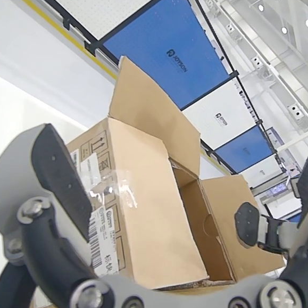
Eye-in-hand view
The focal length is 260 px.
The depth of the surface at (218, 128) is 405.0 centimeters.
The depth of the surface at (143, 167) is 36.6 centimeters.
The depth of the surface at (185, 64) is 293.8 centimeters.
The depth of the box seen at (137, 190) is 32.9 centimeters.
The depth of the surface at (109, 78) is 266.2 centimeters.
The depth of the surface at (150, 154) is 39.5 centimeters.
